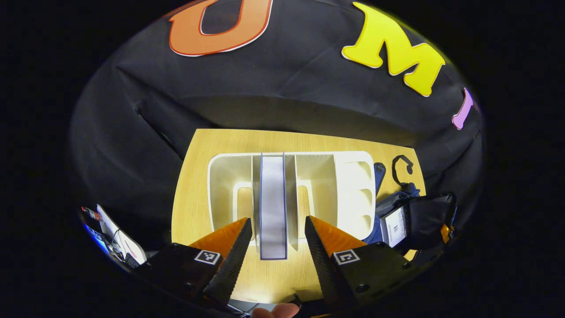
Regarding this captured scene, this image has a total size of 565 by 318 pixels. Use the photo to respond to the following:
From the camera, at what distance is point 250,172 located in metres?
0.313

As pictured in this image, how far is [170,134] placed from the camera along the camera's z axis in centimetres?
52.0

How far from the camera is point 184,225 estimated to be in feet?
0.992

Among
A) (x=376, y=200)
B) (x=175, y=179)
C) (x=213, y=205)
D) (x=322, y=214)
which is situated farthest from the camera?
(x=175, y=179)

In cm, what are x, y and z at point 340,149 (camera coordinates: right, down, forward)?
(21.5, -4.8, 47.8)

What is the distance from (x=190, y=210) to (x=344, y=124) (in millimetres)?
585

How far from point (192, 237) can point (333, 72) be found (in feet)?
2.074

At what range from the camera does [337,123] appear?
425 mm

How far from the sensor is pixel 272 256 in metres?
0.132

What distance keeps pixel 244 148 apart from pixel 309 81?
0.301 m

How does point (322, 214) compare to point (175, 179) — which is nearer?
point (322, 214)

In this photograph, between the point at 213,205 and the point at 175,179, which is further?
the point at 175,179

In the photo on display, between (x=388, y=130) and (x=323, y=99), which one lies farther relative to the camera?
(x=388, y=130)

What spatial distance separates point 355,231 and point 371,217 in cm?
4.9

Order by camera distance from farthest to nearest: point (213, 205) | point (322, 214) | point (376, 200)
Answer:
1. point (376, 200)
2. point (322, 214)
3. point (213, 205)

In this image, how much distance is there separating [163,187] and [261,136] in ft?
2.081

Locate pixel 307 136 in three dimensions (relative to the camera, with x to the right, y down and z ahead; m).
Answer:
(0.092, -0.097, 0.488)

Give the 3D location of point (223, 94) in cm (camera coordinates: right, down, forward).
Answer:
(-16.5, -21.4, 33.2)

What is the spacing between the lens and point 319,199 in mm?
355

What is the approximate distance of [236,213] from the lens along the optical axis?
341mm

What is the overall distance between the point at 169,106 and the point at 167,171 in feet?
1.348

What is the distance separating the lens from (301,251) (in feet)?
1.009

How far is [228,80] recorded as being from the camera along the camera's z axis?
0.287 meters
